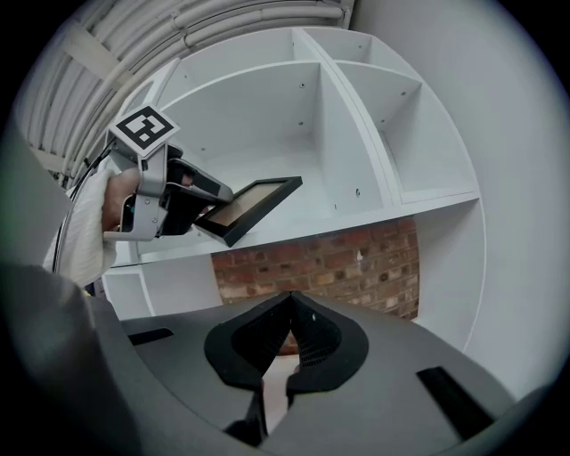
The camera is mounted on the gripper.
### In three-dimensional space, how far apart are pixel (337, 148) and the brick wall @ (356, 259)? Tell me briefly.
Around 14.3 inches, point to point.

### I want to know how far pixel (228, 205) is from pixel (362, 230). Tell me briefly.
Estimated: 16.8 inches.

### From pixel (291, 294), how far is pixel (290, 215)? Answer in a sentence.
My estimate is 12.3 inches.

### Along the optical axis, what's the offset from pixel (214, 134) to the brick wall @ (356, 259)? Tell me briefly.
Just about 5.1 inches.

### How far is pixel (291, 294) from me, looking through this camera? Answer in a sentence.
It's roughly 4.0 inches from the lens.

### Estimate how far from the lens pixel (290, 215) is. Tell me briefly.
15.8 inches, roughly.

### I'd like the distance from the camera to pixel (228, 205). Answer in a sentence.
It's about 7.8 inches away.

